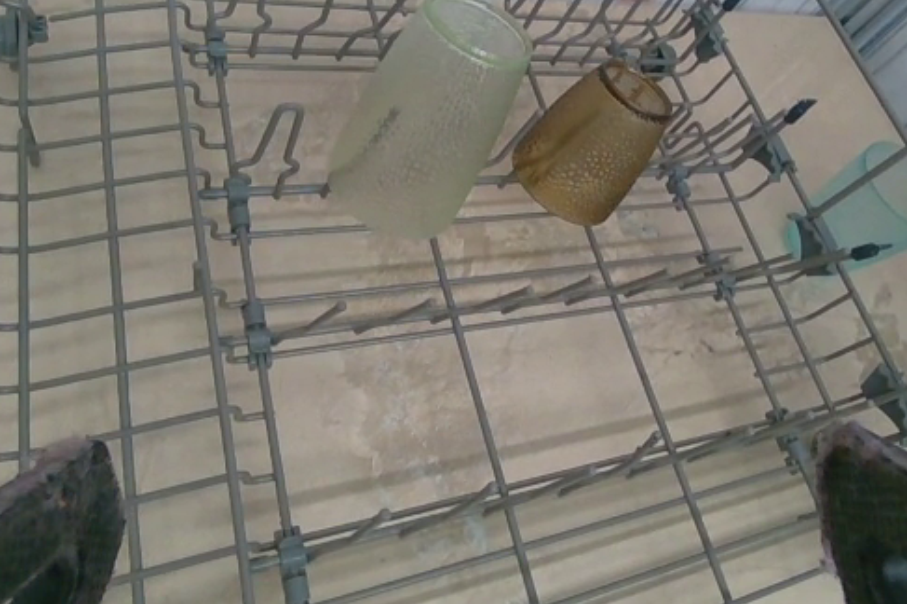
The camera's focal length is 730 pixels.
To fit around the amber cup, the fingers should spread 6 cm.
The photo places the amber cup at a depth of 40 cm.
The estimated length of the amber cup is 10 cm.
